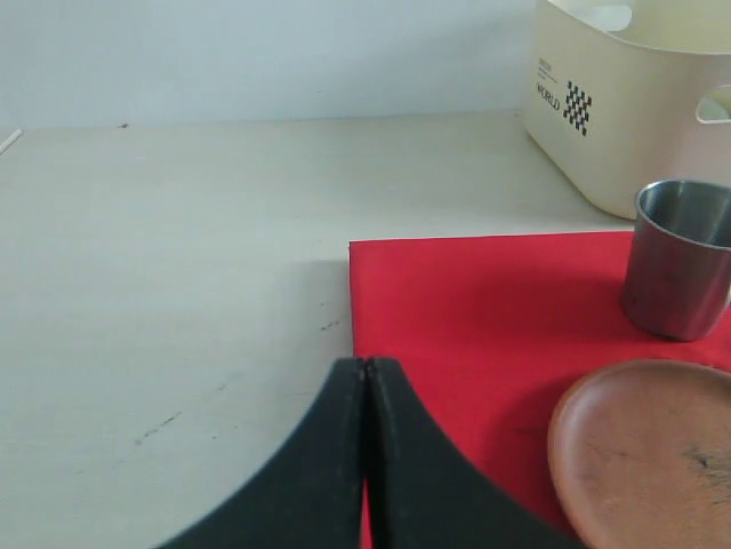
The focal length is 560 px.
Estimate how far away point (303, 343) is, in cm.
36.4
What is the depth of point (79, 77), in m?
0.615
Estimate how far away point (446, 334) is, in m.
0.356
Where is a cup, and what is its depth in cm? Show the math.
Position in the image: (680, 257)
Edge pixels: (670, 338), (692, 180)
Apparent size = sqrt((692 - 670)**2 + (338 - 180)**2) = 160 px
True size ~ 9.7 cm
Distance = focal length * true size / apparent size = 560 * 9.7 / 160 = 34.0 cm
